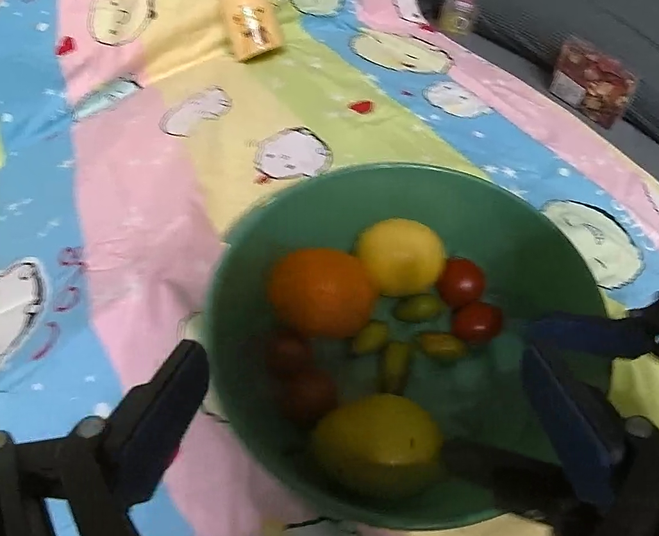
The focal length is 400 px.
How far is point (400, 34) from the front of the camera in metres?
0.554

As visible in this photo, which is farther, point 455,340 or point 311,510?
point 455,340

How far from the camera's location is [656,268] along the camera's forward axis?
28.6 centimetres

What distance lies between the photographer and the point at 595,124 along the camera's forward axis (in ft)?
1.508

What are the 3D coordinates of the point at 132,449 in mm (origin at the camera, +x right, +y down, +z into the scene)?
(-43, 40, 71)

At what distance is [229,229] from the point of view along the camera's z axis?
301 millimetres

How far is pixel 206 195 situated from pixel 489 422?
0.870ft

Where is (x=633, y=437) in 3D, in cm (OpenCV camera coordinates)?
(6.2, 3.8, 5.9)

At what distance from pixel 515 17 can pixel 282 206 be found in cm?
59.0

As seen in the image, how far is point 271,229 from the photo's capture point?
8.76 inches

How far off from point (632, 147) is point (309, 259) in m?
0.528

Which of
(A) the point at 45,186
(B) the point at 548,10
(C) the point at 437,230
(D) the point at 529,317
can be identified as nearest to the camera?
(D) the point at 529,317

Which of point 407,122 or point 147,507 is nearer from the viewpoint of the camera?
point 147,507

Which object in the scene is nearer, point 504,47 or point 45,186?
point 45,186

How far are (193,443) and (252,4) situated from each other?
478 millimetres

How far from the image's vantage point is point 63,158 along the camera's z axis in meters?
0.357

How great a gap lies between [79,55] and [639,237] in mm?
687

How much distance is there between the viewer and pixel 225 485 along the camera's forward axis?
18.3 cm

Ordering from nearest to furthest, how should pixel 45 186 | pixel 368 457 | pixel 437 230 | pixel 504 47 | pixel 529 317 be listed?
pixel 368 457 → pixel 529 317 → pixel 437 230 → pixel 45 186 → pixel 504 47

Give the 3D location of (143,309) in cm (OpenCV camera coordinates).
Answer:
(-12.1, 2.9, 23.6)

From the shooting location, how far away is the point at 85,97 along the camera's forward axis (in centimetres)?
41.6

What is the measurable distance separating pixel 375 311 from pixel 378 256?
4.0cm

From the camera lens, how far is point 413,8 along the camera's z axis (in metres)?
0.586
